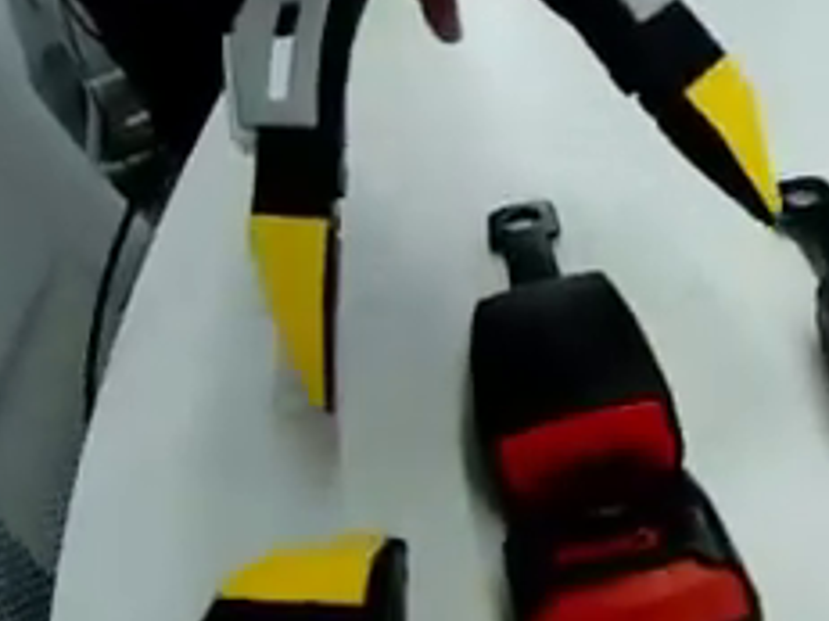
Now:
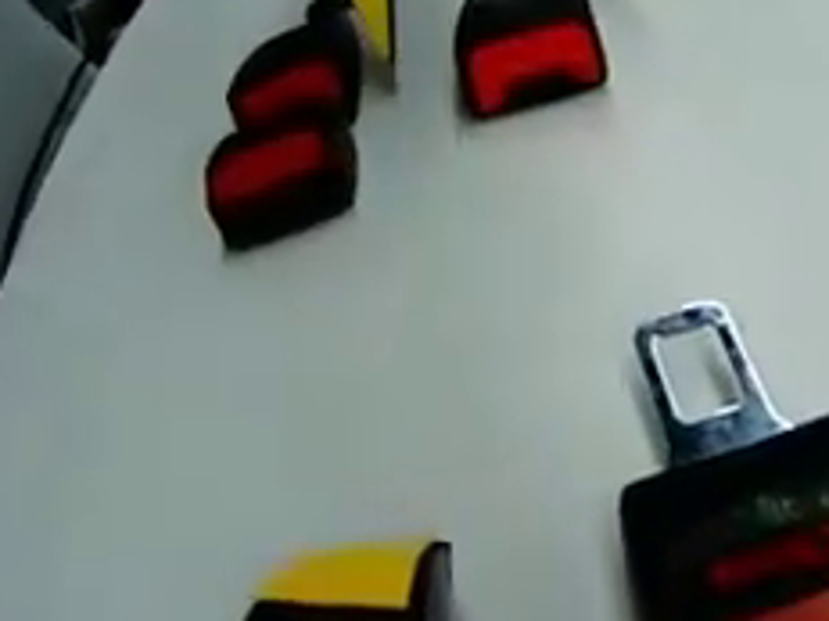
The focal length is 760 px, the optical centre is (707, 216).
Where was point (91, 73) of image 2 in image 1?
[142, 231]
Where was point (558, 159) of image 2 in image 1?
out of view
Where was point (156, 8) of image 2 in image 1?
[224, 153]
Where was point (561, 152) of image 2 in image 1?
out of view
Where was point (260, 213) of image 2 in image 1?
out of view
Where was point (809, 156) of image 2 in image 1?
out of view
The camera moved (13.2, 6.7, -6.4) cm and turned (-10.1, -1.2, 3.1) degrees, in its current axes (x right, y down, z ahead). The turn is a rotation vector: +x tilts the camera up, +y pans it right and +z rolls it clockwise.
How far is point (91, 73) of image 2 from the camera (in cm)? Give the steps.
Same point in image 1: (142, 231)
Lens distortion: too large to triangulate
Estimated depth ~ 37.9 cm
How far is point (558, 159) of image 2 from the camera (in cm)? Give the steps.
Same point in image 1: out of view, so can't triangulate
Estimated depth ~ 23.4 cm
